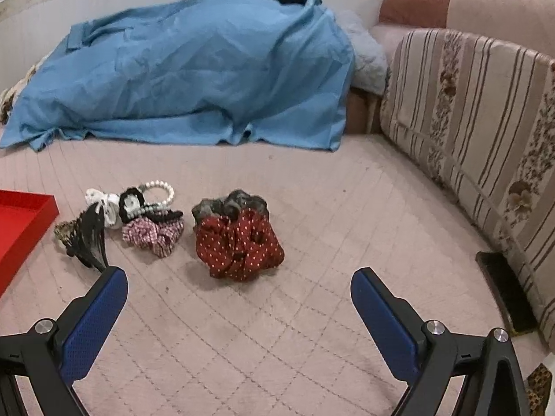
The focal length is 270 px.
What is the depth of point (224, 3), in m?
0.638
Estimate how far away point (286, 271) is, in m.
0.300
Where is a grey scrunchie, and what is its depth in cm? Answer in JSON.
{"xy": [231, 205], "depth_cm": 32.7}
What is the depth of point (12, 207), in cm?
35.4
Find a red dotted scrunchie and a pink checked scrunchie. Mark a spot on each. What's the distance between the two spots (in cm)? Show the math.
Red dotted scrunchie: at (239, 243), depth ≈ 27.7 cm
Pink checked scrunchie: at (152, 233), depth ≈ 30.1 cm
Offset in the image plane ≈ 10.1 cm
Depth offset = 30.1 - 27.7 = 2.4 cm
Straight-line distance = √(offset in the image plane² + depth offset²) = √(10.1² + 2.4²) = 10.4 cm
